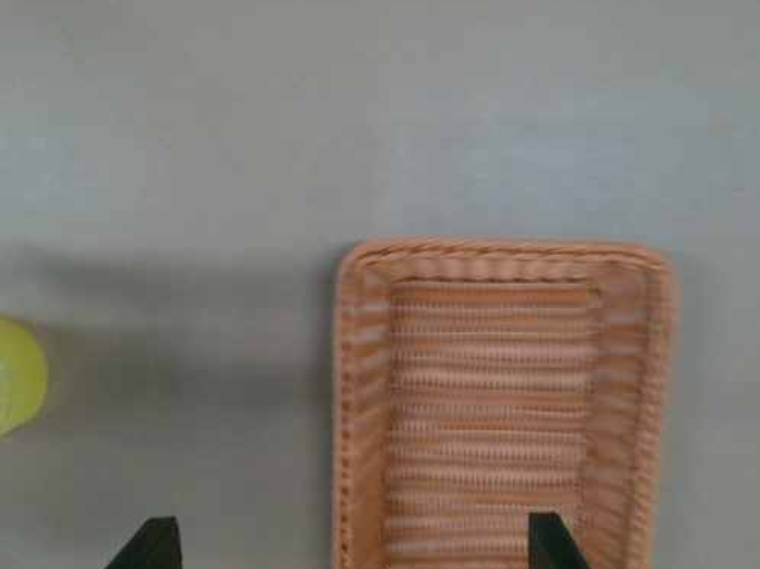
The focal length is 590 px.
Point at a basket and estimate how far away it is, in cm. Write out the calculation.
Pixel: (360, 430)
Edge pixels: (335, 448), (658, 455)
Apparent size = sqrt((658 - 335)^2 + (455 - 448)^2) = 323 px
Real size ≈ 24.0 cm
Depth = focal length * real size / apparent size = 590 * 24.0 / 323 = 43.8 cm
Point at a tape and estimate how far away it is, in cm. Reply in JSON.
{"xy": [14, 369], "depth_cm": 46.8}
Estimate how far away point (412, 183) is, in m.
0.47
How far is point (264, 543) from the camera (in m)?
0.51
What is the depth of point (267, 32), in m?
0.45
